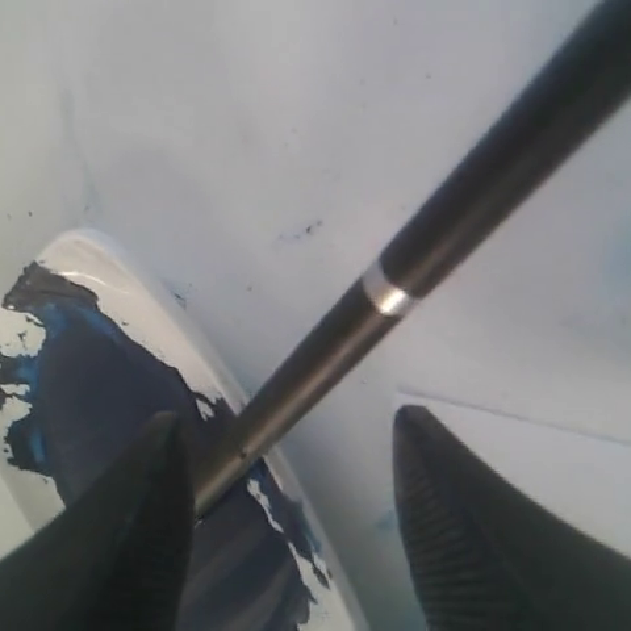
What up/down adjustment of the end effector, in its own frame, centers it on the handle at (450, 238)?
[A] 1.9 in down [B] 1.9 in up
B
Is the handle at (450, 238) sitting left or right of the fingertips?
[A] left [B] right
B
